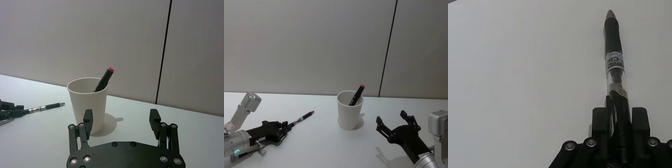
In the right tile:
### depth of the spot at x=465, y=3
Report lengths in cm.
25.1 cm

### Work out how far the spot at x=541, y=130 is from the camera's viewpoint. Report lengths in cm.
16.8 cm

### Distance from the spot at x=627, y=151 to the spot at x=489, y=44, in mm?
124 mm

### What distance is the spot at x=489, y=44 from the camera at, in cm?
21.6 cm

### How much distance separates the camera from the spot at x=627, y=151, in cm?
14.5 cm

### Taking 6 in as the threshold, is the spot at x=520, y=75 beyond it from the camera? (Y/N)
Y

